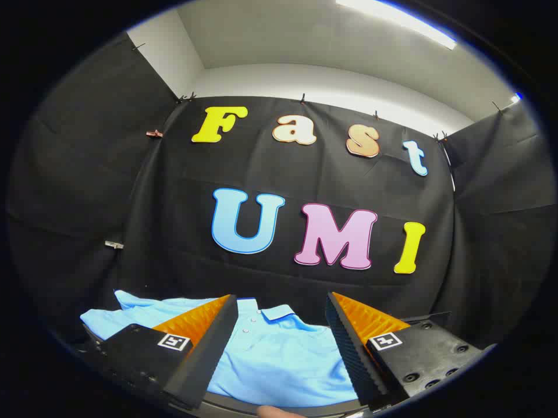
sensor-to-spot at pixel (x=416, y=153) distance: 983 mm
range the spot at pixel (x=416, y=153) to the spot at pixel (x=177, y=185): 1550 mm
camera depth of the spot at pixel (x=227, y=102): 1106 mm
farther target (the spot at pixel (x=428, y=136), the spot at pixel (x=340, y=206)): the spot at pixel (x=428, y=136)
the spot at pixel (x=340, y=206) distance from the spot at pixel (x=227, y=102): 1131 mm
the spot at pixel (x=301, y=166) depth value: 941 mm
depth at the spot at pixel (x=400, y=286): 747 mm
